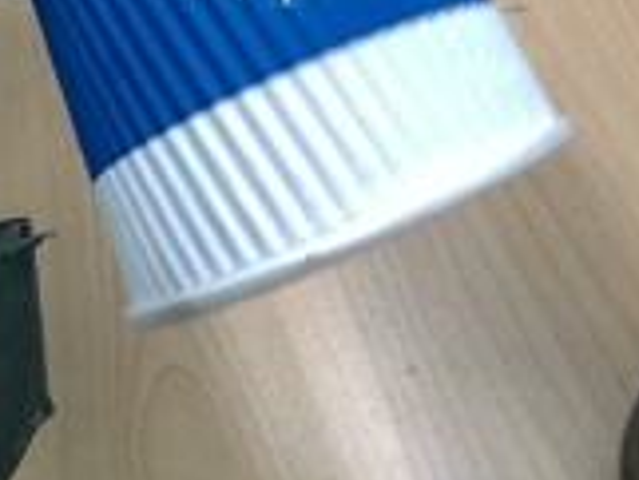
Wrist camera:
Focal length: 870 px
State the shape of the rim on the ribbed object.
The rim is round, seen from the side as a gently curved band.

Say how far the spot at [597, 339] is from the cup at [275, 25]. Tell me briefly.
Close to 179 millimetres.

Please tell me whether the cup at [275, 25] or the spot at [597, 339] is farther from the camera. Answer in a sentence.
I think the spot at [597, 339].

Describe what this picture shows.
A ribbed blue and white cup-like object is seen close up over a light wood-grain surface, with part of a dark object at the left edge and a bit of another at the lower right.

